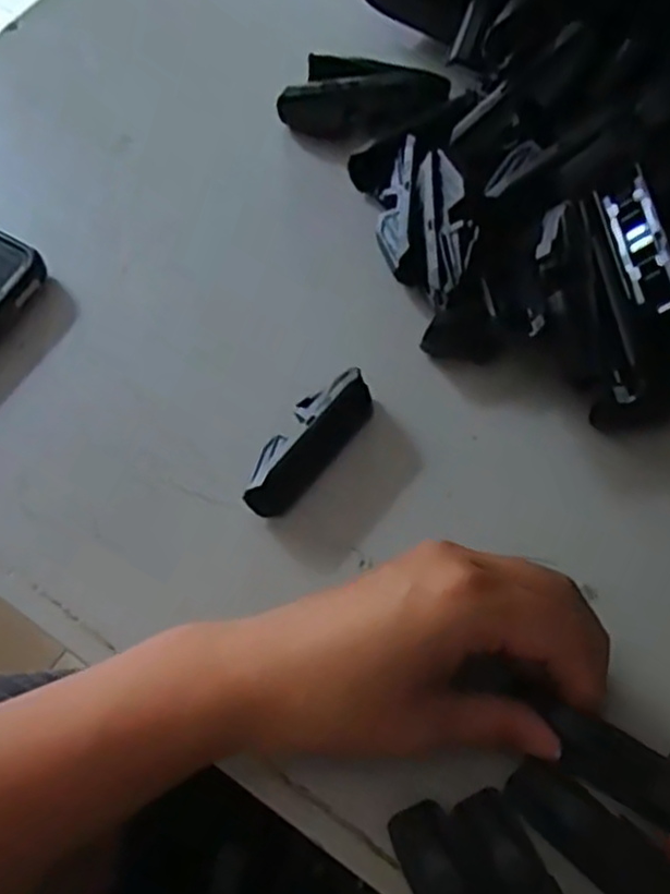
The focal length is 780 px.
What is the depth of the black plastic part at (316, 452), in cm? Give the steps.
Edge pixels: (362, 376), (249, 508)
Physical size: about 7.2 cm
Size in the image = sqrt((362 - 249)^2 + (508 - 376)^2) = 174 px
Distance from the camera = focal length * physical size / size in the image = 780 * 7.2 / 174 = 32.3 cm
